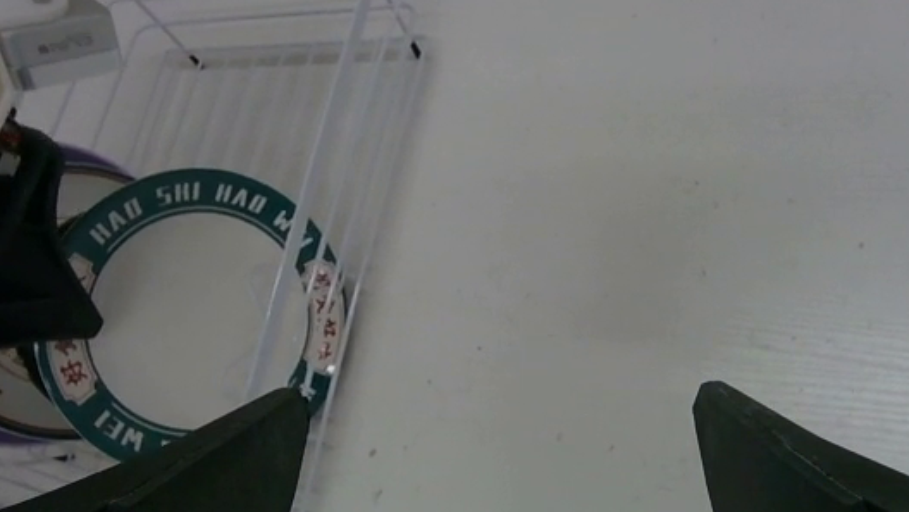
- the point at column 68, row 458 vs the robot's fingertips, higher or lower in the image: lower
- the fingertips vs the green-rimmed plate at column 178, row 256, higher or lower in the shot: lower
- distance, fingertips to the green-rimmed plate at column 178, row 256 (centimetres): 32.2
